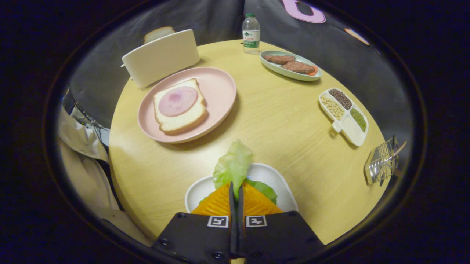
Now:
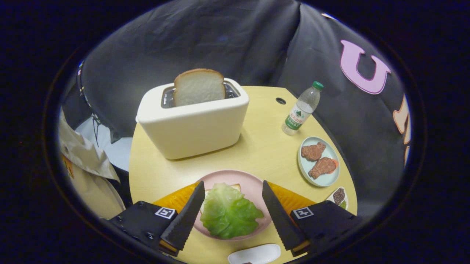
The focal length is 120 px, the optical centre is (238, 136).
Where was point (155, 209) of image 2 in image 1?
on the gripper
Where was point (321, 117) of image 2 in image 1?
[293, 51]
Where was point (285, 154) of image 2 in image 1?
[249, 63]
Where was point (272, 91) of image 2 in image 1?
[238, 41]
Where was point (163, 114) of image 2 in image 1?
[139, 48]
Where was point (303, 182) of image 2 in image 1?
[276, 77]
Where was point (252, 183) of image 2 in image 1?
[208, 75]
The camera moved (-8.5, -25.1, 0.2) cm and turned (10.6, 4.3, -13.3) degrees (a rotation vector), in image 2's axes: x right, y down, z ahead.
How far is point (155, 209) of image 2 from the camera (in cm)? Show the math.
Match in image 1: it moves with the camera, so can't triangulate
Depth ≈ 5.6 cm
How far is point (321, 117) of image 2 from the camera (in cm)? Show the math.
Match in image 1: (293, 51)
Lens distortion: too large to triangulate
Depth ≈ 53.3 cm
